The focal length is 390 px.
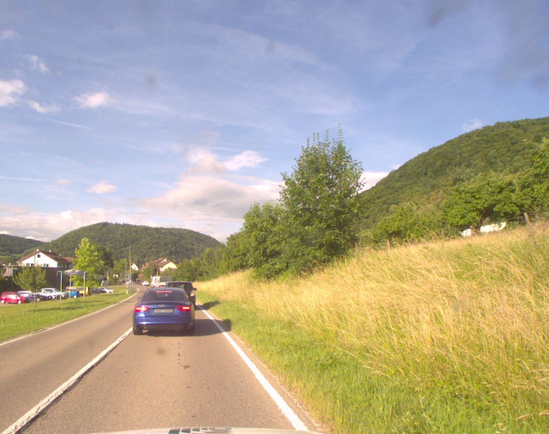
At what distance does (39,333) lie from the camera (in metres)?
10.3

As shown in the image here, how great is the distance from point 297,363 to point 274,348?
52.7 inches

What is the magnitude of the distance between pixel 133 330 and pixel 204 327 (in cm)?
243

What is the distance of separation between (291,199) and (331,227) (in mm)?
2795

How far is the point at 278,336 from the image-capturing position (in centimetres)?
931

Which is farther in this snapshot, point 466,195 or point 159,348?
point 466,195

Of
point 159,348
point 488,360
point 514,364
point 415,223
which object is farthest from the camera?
point 415,223

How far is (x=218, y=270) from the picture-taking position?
49702mm

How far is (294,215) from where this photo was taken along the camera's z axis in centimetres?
2179

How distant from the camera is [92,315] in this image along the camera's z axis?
1689 centimetres

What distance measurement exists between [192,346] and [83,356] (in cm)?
260

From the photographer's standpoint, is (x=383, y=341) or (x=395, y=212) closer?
(x=383, y=341)

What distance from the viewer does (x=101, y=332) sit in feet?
35.4

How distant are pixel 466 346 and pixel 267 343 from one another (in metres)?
4.22

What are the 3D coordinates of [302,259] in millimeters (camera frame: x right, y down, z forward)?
(1298, 2259, 20962)

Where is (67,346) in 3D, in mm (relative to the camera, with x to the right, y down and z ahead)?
(-4857, 2954, 8051)

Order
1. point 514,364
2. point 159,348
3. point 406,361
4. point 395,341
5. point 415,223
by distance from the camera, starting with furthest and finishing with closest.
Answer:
point 415,223
point 159,348
point 395,341
point 406,361
point 514,364

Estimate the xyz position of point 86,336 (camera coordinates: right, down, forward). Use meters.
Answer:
(-5.21, 3.22, 9.65)

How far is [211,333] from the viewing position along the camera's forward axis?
437 inches

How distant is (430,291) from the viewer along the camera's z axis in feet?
31.2

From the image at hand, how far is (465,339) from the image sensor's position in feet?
18.2

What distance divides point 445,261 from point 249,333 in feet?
19.0

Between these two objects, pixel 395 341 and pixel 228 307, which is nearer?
pixel 395 341
